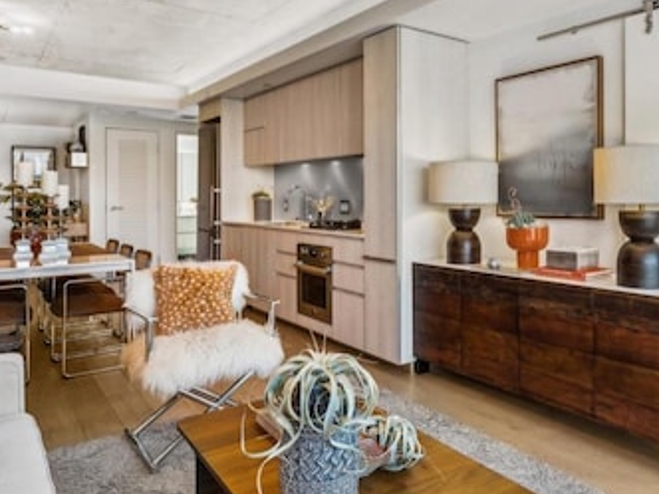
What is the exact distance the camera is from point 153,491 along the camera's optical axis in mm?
2633

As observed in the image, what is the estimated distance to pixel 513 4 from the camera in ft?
10.1

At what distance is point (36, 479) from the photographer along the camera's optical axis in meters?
1.87

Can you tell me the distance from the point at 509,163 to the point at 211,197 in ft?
14.5

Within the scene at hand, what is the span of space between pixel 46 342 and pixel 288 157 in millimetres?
2558

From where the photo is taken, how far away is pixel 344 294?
452 centimetres

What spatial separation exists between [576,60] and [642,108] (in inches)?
21.9

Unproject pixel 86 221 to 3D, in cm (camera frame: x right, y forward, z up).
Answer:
(-353, 942, 44)

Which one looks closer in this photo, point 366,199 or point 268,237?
point 366,199

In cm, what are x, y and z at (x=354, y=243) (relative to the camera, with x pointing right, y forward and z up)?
(21, 438, 4)

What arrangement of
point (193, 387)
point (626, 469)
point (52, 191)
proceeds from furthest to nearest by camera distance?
point (52, 191)
point (193, 387)
point (626, 469)

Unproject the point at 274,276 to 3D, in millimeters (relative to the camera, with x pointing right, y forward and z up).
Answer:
(-473, 5696, -264)

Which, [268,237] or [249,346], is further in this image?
[268,237]

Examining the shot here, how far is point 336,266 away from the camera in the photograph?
4629mm

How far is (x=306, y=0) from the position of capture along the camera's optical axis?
13.4 feet

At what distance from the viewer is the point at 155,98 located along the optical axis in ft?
24.6

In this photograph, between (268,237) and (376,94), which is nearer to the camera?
(376,94)

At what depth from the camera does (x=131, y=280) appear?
3231 mm

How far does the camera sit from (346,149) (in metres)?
4.77

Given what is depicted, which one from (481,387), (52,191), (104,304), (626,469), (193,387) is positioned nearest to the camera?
(626,469)

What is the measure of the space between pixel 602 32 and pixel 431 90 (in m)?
1.22

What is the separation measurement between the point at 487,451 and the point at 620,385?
71cm

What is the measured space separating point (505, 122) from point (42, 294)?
4.33 meters
